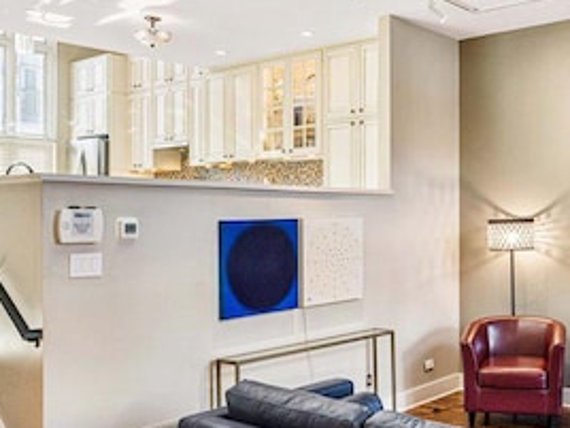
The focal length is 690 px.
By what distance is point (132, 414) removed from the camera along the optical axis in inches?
159

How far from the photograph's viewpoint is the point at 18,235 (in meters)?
3.91

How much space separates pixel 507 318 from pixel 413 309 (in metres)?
0.79

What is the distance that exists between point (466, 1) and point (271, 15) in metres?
1.54

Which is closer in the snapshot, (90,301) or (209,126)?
(90,301)

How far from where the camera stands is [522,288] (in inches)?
223

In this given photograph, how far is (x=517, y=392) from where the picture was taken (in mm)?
4760

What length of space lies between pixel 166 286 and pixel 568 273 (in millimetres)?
3157

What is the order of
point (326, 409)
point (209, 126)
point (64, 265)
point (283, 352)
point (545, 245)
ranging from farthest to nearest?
point (209, 126)
point (545, 245)
point (283, 352)
point (64, 265)
point (326, 409)

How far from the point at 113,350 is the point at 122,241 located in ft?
1.90

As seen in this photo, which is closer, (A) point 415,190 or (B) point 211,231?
(B) point 211,231

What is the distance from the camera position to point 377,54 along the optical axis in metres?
5.95

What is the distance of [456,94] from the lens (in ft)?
20.0

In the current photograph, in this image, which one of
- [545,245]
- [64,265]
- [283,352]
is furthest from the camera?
[545,245]

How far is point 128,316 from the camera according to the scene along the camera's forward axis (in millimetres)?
4026

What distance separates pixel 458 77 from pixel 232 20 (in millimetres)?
2001

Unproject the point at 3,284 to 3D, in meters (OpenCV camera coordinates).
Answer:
(-1.41, 0.37, 4.00)

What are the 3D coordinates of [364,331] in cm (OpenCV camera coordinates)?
(62, 89, 527)

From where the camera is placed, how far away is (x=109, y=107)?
9147 mm

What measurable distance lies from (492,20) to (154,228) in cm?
319

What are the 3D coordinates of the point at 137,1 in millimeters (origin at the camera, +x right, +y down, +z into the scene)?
(-1017, -1541, 5418)

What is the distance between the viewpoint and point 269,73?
23.2 ft

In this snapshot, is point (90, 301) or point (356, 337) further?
point (356, 337)
